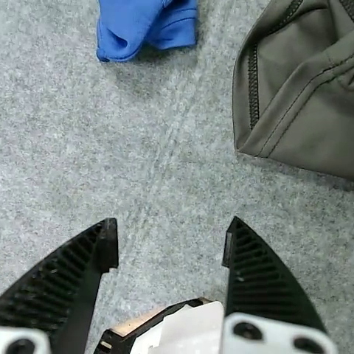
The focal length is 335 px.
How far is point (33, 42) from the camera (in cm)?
27.8
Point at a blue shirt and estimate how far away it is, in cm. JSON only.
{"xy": [146, 25], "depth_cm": 22.1}
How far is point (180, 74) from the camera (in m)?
0.25
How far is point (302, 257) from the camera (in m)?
0.23
